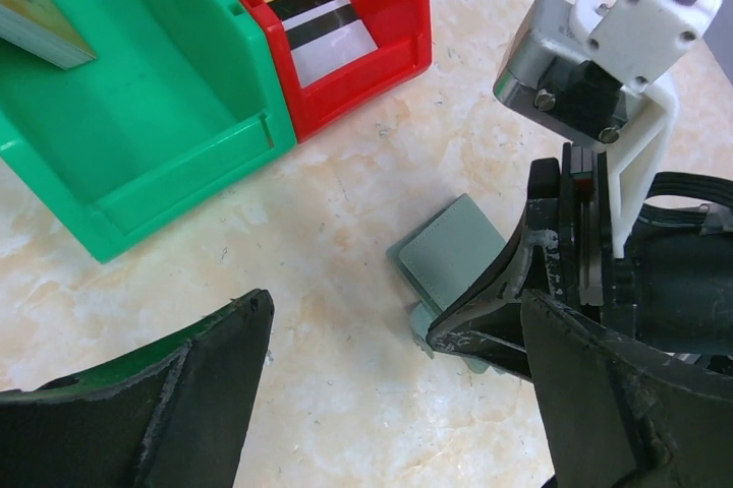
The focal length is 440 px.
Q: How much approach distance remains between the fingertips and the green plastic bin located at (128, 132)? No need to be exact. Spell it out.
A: Thirteen centimetres
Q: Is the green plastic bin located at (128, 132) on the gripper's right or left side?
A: Left
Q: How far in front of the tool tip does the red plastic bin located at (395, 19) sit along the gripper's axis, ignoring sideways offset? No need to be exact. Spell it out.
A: Twenty-three centimetres
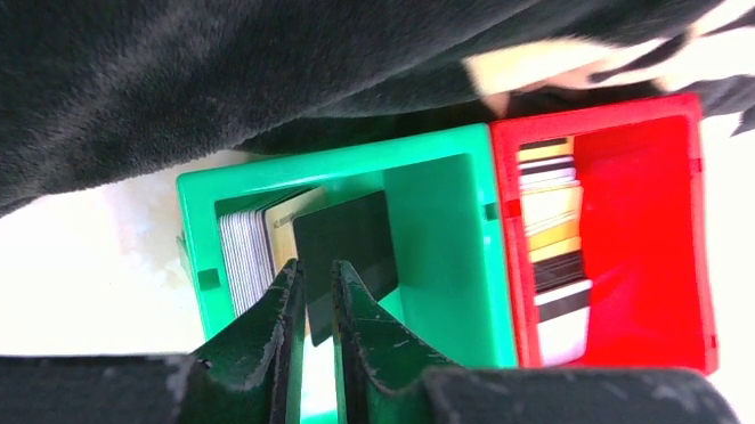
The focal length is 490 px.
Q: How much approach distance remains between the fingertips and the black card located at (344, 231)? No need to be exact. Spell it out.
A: Six centimetres
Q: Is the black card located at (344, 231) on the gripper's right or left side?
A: Right
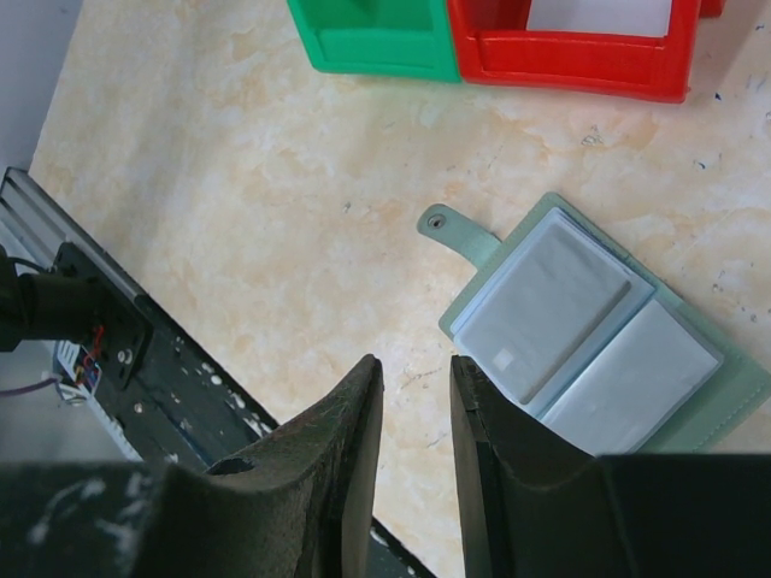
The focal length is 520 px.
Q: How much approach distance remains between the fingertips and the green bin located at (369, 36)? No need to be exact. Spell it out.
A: Twenty-four centimetres
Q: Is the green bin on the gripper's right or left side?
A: Left
